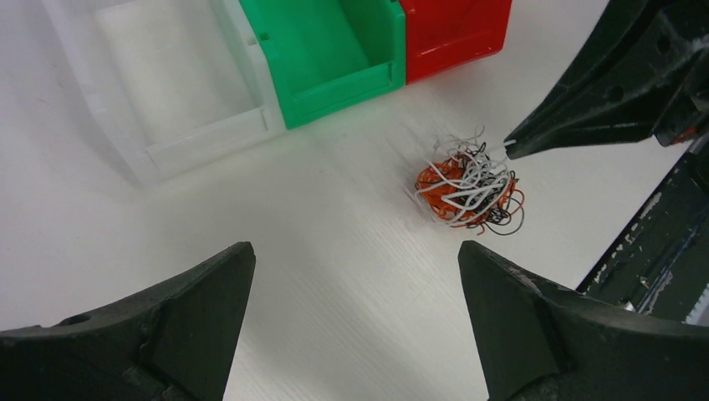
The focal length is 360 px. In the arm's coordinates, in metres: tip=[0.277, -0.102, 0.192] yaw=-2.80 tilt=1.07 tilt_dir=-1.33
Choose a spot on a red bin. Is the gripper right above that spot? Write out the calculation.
Red bin: at (464, 21)
Spot straight below the gripper: (320, 257)
Error right in the picture ≈ 0.149 m
Error up in the picture ≈ 0.248 m
Picture right, in the arm's axes = (cos(yaw), sin(yaw)) = (cos(-2.80), sin(-2.80)) = (-0.942, -0.335)
Picture up, in the arm's axes = (-sin(yaw), cos(yaw)) = (0.335, -0.942)
Move = error right × picture right + error up × picture up = 0.149 × (-0.942, -0.335) + 0.248 × (0.335, -0.942) = (-0.057, -0.284) m
Target = tip + move = (0.277, -0.102) + (-0.057, -0.284) = (0.220, -0.386) m
Length of the move = √((-0.057)² + (-0.284)²) = 0.290 m
Lined up (within 0.02 m)? 0.290 ≥ 0.02, so no
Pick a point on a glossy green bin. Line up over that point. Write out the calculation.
Glossy green bin: at (333, 46)
Spot straight below the gripper: (320, 257)
Error right in the picture ≈ 0.010 m
Error up in the picture ≈ 0.209 m
Picture right, in the arm's axes = (cos(yaw), sin(yaw)) = (cos(-2.80), sin(-2.80)) = (-0.942, -0.335)
Picture up, in the arm's axes = (-sin(yaw), cos(yaw)) = (0.335, -0.942)
Move = error right × picture right + error up × picture up = 0.010 × (-0.942, -0.335) + 0.209 × (0.335, -0.942) = (0.061, -0.200) m
Target = tip + move = (0.277, -0.102) + (0.061, -0.200) = (0.338, -0.302) m
Length of the move = √(0.061² + (-0.200)²) = 0.209 m
Lined up before the move (within 0.02 m)? 0.209 ≥ 0.02, so no
